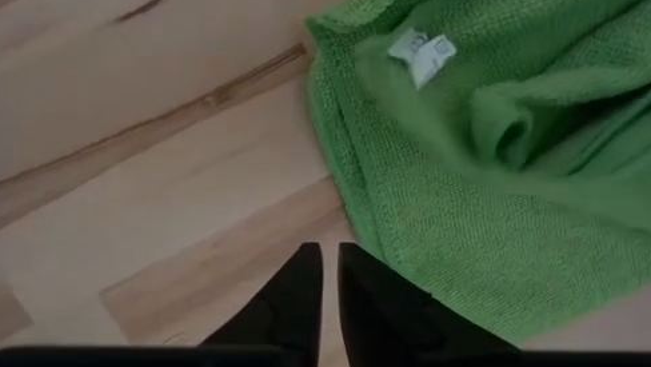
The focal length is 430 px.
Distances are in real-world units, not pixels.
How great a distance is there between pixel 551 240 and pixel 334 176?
11.4 centimetres

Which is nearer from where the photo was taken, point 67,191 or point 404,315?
point 404,315

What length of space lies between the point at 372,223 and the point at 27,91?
0.493 ft

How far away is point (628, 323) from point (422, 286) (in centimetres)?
12.5

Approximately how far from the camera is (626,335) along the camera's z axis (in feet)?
0.80

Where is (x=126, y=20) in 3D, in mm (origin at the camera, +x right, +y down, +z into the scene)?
(-75, -61, 158)

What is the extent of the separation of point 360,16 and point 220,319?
0.14 meters

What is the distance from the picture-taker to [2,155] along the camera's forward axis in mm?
159

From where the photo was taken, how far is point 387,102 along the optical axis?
17.9 cm

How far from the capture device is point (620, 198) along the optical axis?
0.685 ft

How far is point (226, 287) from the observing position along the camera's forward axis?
0.19 meters

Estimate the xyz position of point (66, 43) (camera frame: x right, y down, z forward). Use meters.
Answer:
(-0.097, -0.053, 0.156)

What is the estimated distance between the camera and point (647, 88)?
19.9 centimetres

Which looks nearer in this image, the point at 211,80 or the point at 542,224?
the point at 211,80

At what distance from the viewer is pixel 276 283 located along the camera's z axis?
0.08 meters

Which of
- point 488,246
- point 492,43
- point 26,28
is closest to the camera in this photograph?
point 26,28

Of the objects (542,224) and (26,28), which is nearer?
(26,28)

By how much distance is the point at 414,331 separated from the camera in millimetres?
64

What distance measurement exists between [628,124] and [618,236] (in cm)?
5.7

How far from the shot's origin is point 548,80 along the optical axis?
18.4cm

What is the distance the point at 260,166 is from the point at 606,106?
0.15m

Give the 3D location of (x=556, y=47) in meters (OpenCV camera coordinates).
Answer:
(0.097, -0.057, 0.188)

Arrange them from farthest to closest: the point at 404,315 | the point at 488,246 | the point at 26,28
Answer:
the point at 488,246 > the point at 26,28 > the point at 404,315
